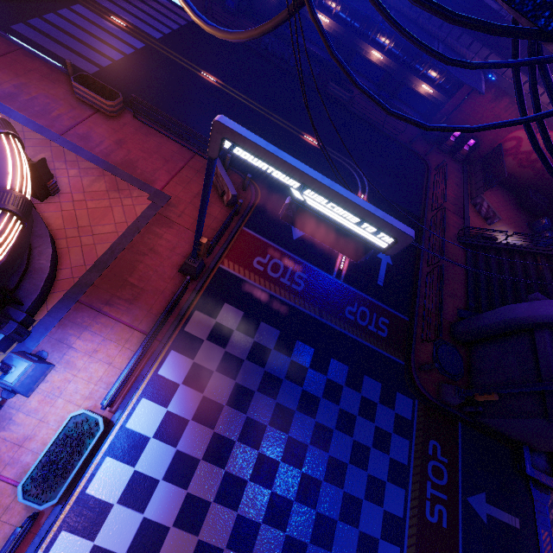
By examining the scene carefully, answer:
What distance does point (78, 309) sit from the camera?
9.92 metres

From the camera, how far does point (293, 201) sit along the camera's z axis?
22.8 feet

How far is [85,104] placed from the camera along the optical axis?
1394 cm

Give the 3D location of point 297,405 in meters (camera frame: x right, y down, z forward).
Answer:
(0.86, 5.27, 11.29)

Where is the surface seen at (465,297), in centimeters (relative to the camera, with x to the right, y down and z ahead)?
(1199, 134, 1756)

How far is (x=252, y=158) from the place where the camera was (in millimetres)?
6434

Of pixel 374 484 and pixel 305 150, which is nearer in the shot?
pixel 374 484

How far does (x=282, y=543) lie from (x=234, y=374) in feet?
18.3

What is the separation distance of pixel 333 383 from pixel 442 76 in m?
25.6

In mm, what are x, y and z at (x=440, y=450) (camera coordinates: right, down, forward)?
(7458, 7930, 12594)

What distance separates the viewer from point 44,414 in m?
8.41

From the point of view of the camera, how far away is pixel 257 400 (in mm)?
10836

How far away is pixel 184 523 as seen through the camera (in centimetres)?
857

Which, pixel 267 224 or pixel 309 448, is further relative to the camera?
pixel 267 224

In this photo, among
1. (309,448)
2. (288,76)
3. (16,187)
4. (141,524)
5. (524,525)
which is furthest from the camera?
(288,76)

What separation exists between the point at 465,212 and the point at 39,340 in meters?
27.1

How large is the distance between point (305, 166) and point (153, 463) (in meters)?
10.1

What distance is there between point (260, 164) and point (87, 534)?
36.5ft

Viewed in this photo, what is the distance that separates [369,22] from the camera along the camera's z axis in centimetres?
2148

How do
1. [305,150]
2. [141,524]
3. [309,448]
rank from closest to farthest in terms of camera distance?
[141,524] < [309,448] < [305,150]

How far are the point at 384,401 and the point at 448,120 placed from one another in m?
24.8

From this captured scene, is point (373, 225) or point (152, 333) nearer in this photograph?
point (373, 225)

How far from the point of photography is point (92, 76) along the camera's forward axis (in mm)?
13797
